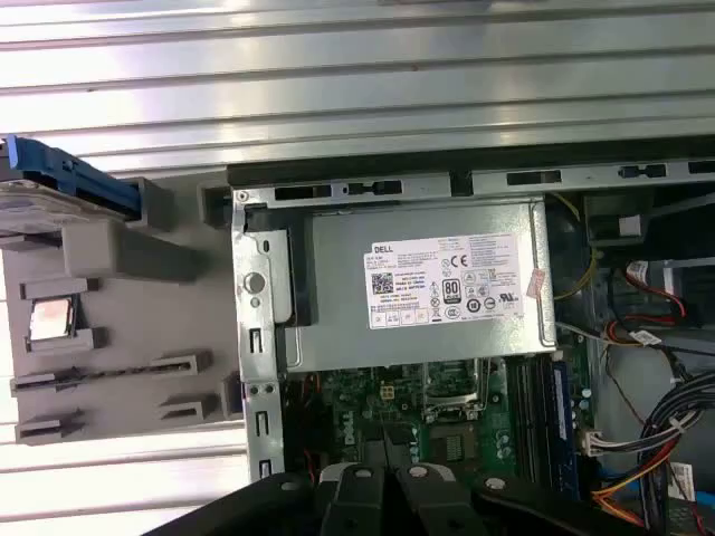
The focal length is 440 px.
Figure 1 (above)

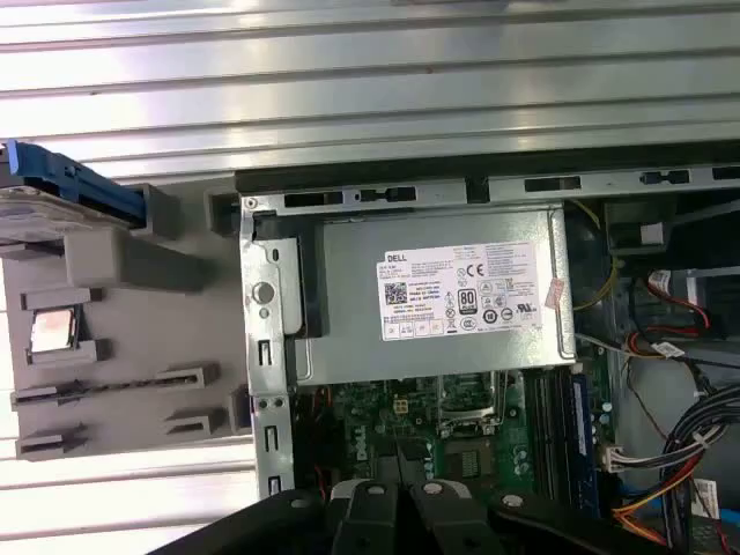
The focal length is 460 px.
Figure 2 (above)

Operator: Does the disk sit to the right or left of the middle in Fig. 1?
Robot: left
